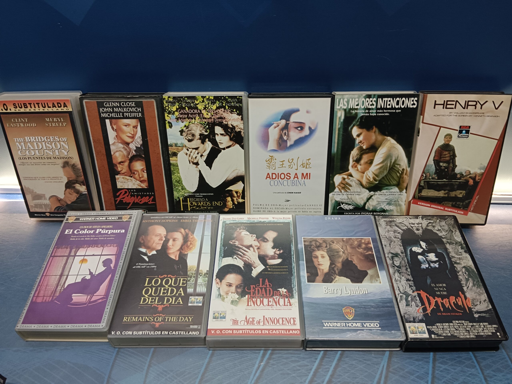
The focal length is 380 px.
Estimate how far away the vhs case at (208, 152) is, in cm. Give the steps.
Edge pixels: (203, 92), (205, 212)
Actual span ~ 19.4 cm
Apparent span = sqrt((205 - 203)**2 + (212 - 92)**2) = 120 px
Depth = focal length * actual span / apparent span = 380 * 19.4 / 120 = 61.4 cm
